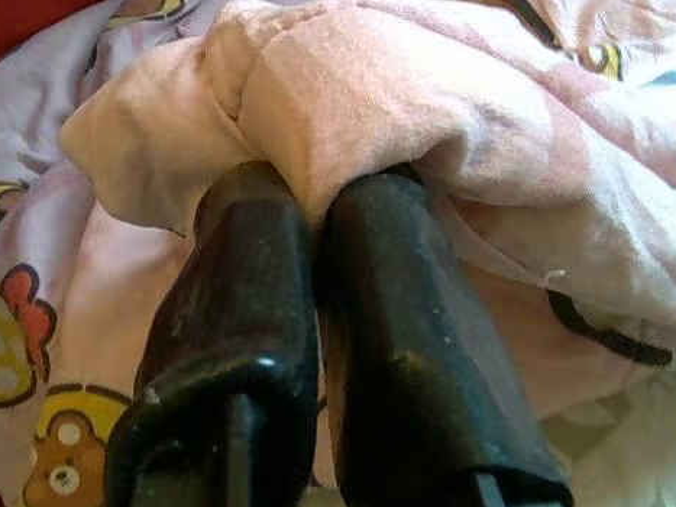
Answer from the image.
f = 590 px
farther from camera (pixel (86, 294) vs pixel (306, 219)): pixel (86, 294)
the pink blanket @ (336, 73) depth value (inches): 3.2
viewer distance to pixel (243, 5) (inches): 4.0
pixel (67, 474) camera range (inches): 9.9
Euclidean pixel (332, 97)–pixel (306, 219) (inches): 0.7
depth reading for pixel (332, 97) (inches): 3.1
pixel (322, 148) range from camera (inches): 3.0
